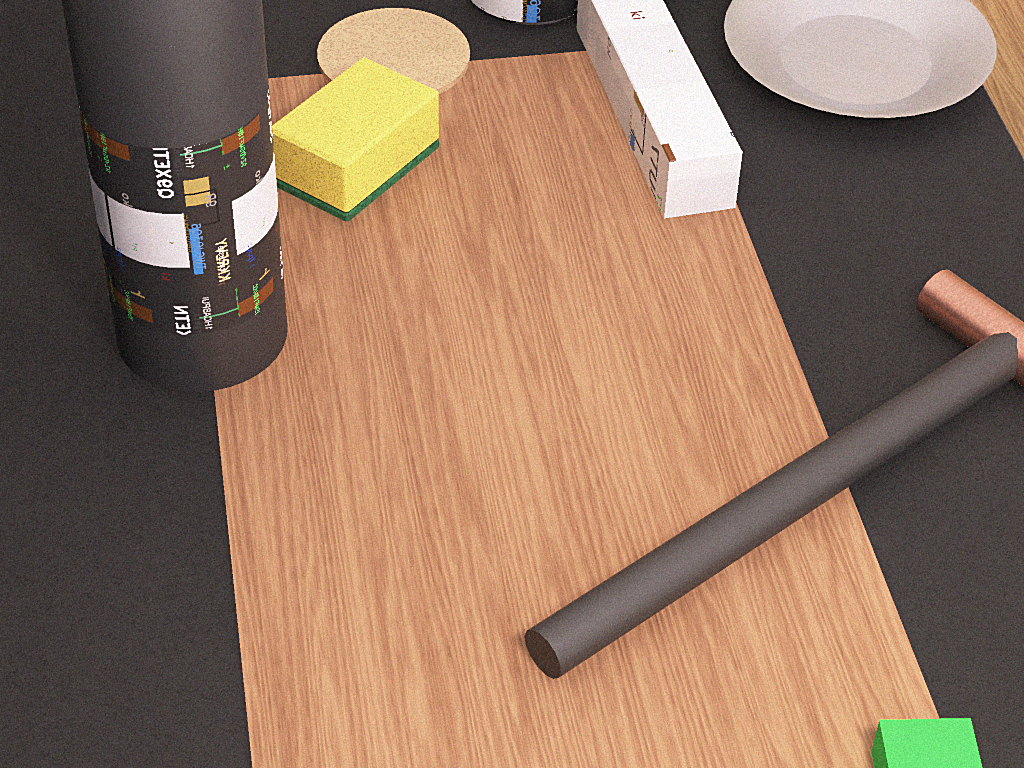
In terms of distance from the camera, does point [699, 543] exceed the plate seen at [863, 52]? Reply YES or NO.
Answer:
NO.
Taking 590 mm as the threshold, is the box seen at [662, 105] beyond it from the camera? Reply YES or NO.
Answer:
YES.
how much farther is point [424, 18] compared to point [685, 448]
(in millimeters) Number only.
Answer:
248
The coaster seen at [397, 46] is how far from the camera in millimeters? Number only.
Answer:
1228
